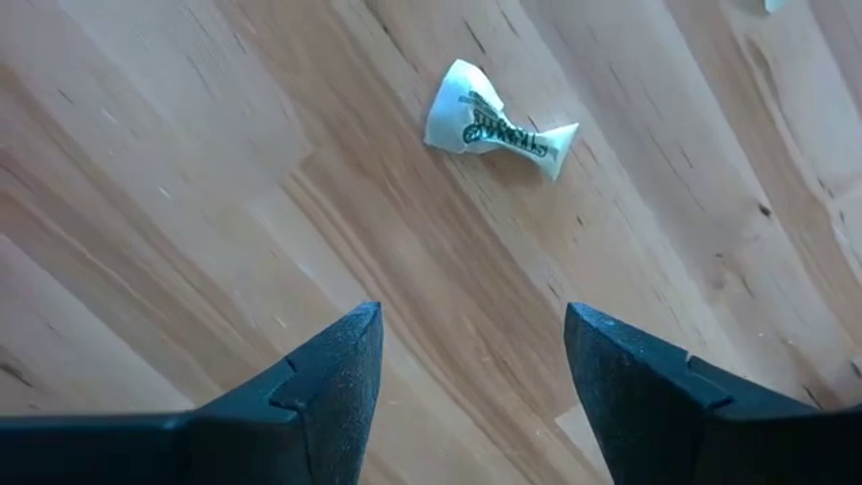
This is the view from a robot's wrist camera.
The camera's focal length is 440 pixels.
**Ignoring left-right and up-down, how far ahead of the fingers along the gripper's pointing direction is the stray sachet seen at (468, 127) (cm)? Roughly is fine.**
8

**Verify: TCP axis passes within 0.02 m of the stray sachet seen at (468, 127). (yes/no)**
no

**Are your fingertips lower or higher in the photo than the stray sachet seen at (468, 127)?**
lower

